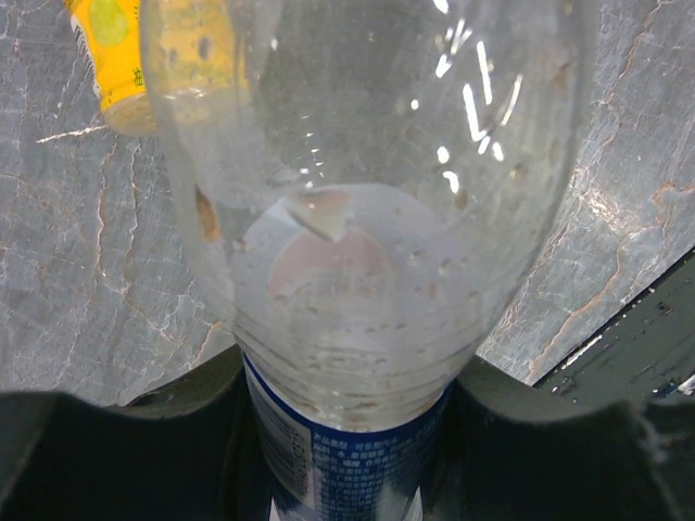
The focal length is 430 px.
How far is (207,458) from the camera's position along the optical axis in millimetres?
63

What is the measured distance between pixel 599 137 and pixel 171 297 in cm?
27.4

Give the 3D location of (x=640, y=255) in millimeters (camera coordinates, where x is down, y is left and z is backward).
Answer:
(-4, -169, -249)

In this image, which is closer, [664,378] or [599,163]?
[599,163]

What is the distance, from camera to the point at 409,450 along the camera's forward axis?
85mm

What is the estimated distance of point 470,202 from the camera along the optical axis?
25.0cm

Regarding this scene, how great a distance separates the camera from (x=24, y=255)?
0.896 feet

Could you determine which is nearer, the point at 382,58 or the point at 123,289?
the point at 382,58

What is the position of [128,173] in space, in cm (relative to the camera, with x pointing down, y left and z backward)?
(-5.3, 13.6, -25.4)

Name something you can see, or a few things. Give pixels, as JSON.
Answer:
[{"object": "clear bottle", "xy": [358, 217]}]

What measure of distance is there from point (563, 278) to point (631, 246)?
4.2 centimetres

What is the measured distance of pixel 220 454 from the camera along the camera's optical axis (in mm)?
70

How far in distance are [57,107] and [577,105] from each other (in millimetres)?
297

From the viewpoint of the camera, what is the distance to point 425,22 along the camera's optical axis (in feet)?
0.724

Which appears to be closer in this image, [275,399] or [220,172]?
[275,399]

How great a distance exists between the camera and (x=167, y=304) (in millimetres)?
276

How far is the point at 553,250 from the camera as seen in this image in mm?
251

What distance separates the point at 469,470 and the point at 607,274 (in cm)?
23.0
